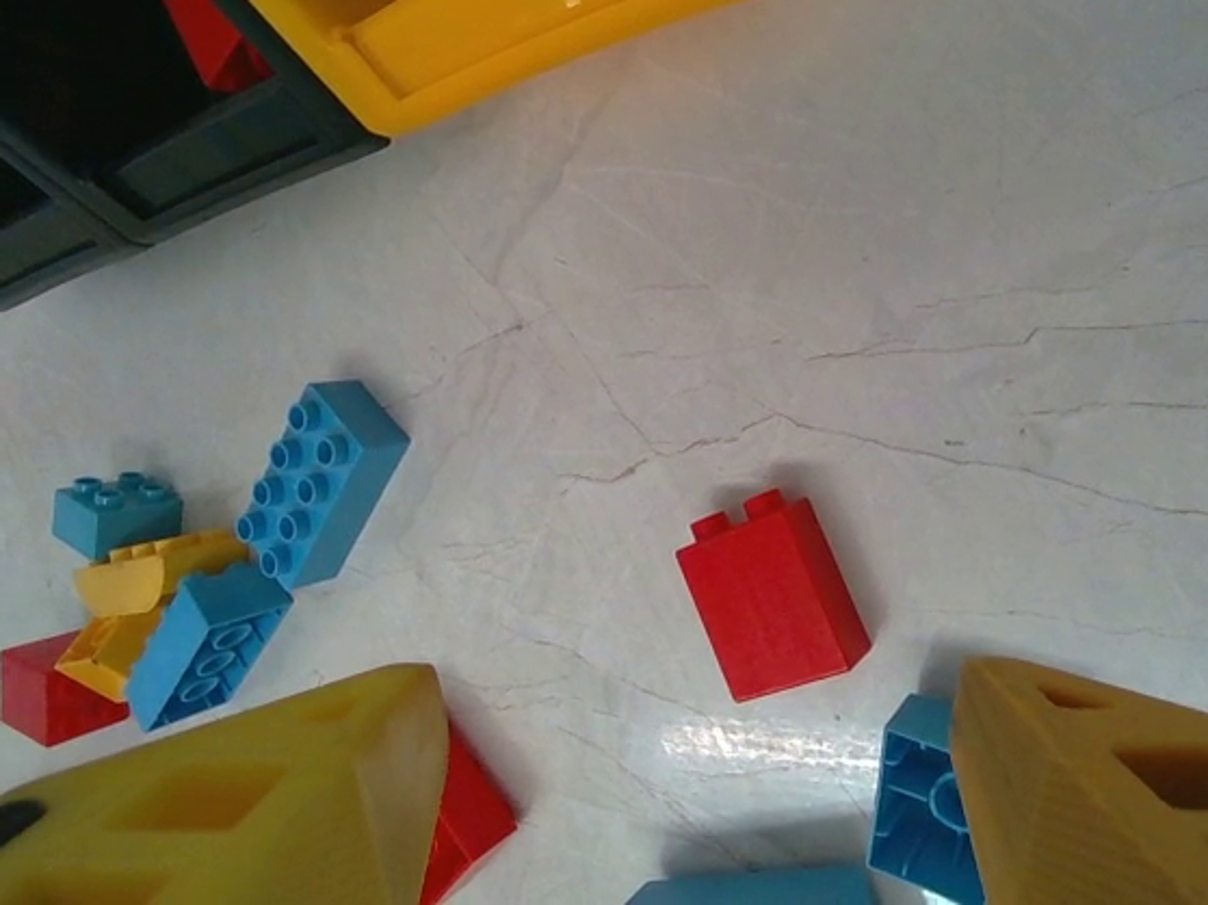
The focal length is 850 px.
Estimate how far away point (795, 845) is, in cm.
21.0
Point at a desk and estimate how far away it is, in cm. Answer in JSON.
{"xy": [1038, 258], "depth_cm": 17.5}
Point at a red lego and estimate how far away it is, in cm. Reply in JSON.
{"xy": [771, 592], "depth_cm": 19.2}
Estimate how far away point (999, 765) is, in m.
0.081
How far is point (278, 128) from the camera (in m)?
0.235
